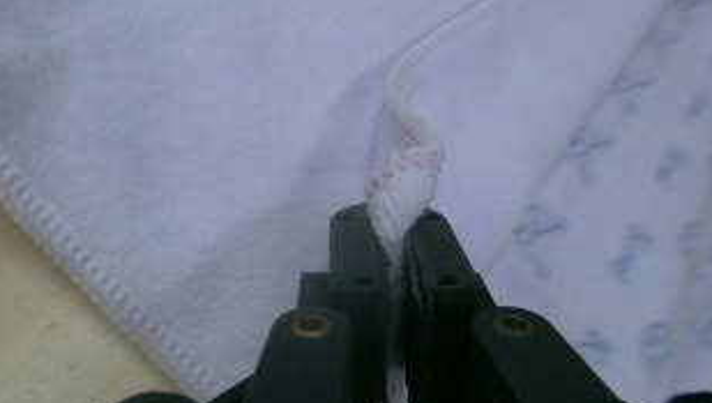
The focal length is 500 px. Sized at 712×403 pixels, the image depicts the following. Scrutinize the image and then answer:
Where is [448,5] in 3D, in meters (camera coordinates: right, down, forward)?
(0.032, -0.069, 0.179)

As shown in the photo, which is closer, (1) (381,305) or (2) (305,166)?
(1) (381,305)

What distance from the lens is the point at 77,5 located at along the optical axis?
4.77 inches

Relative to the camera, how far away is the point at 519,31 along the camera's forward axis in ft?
0.624

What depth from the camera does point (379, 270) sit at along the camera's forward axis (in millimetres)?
81

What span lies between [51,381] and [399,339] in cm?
9.4

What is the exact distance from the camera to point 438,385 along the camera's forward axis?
0.255 ft

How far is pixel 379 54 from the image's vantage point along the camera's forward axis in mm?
161

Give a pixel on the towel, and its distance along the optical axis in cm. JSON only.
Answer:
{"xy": [402, 169], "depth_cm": 10.2}

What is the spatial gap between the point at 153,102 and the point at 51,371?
7.4cm

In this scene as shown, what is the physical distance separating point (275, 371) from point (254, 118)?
0.089m

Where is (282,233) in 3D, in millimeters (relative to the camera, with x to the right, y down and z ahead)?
(-18, 8, 124)

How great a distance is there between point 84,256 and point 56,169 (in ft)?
0.067

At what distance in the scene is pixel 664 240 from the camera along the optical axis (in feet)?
0.678

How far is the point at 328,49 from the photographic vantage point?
15.6 cm

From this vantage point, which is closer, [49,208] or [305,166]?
[49,208]

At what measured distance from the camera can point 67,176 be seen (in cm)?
10.6

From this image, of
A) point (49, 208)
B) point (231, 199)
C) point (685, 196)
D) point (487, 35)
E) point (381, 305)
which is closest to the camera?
point (381, 305)
